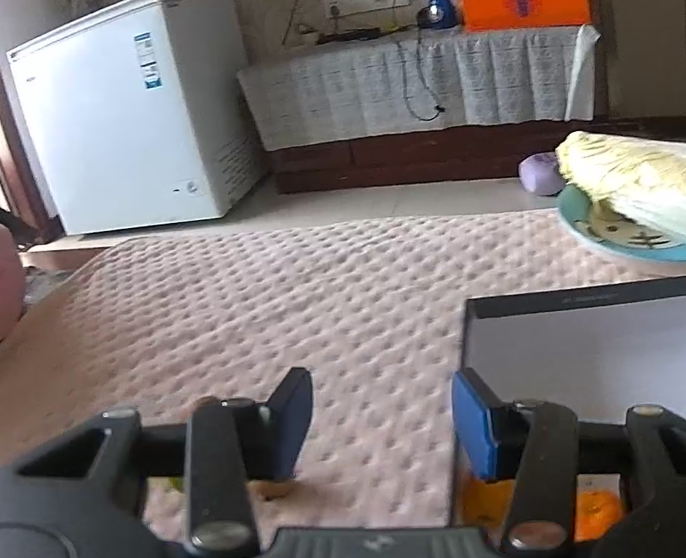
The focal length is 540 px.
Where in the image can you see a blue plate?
(616, 234)

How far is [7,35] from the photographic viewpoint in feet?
6.166

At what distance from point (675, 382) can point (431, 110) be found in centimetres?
153.2

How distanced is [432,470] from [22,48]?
219.1 cm

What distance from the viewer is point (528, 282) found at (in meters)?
0.412

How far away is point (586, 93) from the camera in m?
1.481

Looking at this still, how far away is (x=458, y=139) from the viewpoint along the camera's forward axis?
66.90 inches

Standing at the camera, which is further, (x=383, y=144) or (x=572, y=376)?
(x=383, y=144)

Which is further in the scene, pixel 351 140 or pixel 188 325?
pixel 351 140

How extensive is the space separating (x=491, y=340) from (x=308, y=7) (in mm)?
2041

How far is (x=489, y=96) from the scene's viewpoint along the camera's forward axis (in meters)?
1.600

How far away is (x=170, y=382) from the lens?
0.400 metres

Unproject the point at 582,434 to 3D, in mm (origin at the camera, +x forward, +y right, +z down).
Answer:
(84, 40, 27)

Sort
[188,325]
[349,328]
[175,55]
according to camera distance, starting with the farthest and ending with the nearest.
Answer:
1. [175,55]
2. [188,325]
3. [349,328]

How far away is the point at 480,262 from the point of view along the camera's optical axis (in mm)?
453

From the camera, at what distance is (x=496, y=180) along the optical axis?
1730 mm

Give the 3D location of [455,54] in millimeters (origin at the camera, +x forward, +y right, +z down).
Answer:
(1555, 344, -698)

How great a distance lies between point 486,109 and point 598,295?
1.451 metres
